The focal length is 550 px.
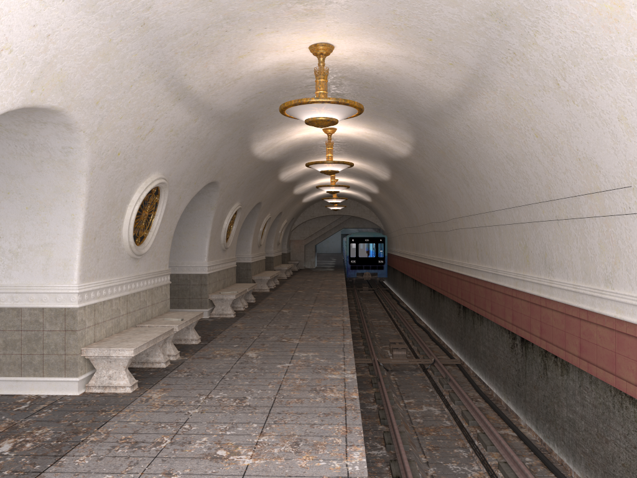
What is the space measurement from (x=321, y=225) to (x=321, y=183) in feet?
32.1

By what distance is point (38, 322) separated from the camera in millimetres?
6178

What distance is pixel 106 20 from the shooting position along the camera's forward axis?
4320 mm

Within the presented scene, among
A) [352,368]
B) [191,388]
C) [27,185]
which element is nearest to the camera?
[27,185]

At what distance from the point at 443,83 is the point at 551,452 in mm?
4846

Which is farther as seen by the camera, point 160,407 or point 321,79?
point 321,79

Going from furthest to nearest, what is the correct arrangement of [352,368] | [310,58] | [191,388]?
[352,368] → [310,58] → [191,388]

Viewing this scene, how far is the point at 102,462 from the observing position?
14.0 feet

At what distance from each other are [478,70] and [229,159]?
5.68 m

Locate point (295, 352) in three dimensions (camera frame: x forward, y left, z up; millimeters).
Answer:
(8433, 357, -1735)

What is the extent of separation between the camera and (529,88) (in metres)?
5.34

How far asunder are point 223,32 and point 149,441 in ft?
12.9

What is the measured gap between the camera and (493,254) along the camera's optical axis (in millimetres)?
9454

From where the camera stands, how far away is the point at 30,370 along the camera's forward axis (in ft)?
20.3

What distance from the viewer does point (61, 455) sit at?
443 centimetres

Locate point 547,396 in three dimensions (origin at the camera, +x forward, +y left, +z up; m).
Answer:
(7.34, -3.05, -2.10)

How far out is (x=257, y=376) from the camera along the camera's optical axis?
6944mm

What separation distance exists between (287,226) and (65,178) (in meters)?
24.0

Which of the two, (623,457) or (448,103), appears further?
(448,103)

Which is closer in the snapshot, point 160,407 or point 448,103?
point 160,407

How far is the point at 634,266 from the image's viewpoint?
16.1 feet

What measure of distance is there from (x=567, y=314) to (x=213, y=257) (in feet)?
27.0

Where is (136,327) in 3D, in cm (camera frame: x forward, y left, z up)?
(768, 253, -123)
